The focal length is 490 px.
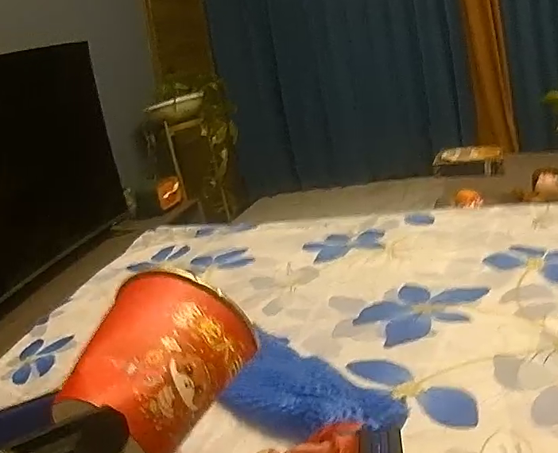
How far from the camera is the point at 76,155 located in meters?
1.90

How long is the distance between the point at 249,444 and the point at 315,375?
6.4 cm

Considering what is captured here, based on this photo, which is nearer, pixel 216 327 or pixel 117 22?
pixel 216 327

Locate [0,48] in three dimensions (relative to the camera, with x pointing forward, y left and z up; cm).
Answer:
(167.4, 114.6, 76.4)

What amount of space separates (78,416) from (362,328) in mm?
277

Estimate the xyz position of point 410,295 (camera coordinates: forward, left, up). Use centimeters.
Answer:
(42.2, -11.6, -6.0)

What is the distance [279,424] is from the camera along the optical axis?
29.4 cm

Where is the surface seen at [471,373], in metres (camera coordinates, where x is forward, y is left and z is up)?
(0.298, -0.127, -0.096)

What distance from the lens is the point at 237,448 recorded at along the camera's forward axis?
287mm

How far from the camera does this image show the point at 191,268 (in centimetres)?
63.2

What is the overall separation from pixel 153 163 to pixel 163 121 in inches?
8.95

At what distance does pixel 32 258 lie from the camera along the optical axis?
5.438 feet

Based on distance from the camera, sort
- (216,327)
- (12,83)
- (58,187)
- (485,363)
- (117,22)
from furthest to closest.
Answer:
(117,22), (58,187), (12,83), (485,363), (216,327)

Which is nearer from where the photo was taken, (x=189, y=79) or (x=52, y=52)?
(x=52, y=52)

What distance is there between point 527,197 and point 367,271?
2.962 feet

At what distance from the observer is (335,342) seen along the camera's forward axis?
377mm

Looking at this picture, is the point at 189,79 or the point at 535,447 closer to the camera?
the point at 535,447

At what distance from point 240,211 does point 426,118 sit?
1391mm

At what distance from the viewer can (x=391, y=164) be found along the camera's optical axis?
10.865ft

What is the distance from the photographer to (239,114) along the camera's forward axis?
353.2cm

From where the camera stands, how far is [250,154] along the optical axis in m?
3.61

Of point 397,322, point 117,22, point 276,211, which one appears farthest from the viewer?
point 276,211

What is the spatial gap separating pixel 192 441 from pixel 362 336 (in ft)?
0.51
